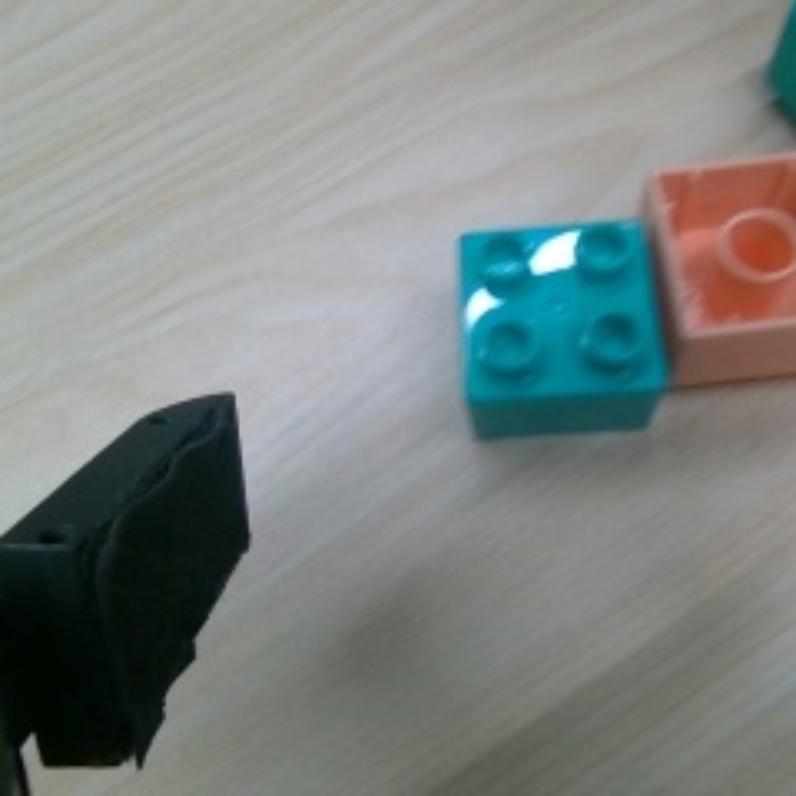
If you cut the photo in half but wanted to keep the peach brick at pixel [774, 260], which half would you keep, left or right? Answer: right
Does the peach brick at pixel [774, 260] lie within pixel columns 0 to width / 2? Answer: no
